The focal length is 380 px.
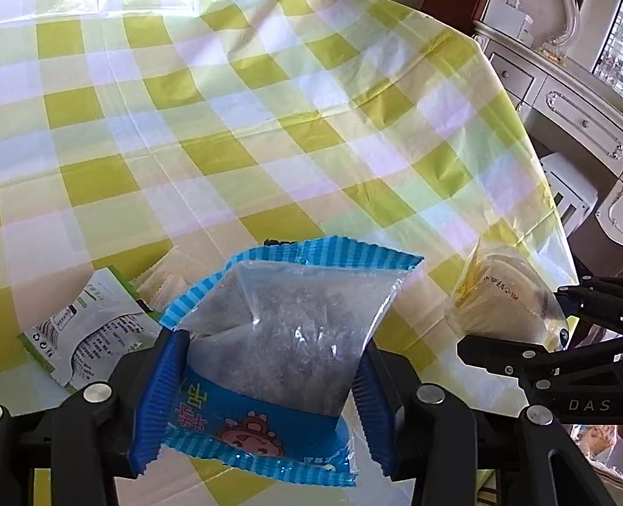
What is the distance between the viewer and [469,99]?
40.4cm

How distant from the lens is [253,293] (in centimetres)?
10.6

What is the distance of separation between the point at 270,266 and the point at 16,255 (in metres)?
0.195

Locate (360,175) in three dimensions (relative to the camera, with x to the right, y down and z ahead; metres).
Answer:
(0.050, -0.078, 0.375)

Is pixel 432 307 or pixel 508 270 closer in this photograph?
pixel 508 270

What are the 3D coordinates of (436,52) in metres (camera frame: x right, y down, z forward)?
(0.165, -0.247, 0.412)

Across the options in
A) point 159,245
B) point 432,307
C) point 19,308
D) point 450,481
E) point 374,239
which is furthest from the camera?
point 374,239

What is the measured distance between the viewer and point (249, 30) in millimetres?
434

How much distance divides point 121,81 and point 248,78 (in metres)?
0.150

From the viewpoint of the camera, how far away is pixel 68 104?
11.65 inches

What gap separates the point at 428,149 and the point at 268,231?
243 millimetres

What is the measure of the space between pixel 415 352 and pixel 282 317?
171 mm

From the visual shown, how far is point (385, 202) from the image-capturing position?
1.176 ft

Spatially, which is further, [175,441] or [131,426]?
[175,441]

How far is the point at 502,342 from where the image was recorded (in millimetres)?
182

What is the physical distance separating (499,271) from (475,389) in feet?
0.335

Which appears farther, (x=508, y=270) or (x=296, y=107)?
(x=296, y=107)

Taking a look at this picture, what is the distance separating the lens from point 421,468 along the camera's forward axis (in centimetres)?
6.6

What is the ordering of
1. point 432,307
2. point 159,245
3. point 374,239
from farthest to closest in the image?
1. point 374,239
2. point 432,307
3. point 159,245

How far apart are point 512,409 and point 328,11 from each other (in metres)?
0.549

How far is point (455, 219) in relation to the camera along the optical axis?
14.90 inches

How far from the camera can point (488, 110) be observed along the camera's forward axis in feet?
1.305

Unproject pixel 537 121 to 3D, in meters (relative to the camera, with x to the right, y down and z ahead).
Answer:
(1.031, -0.558, 1.401)
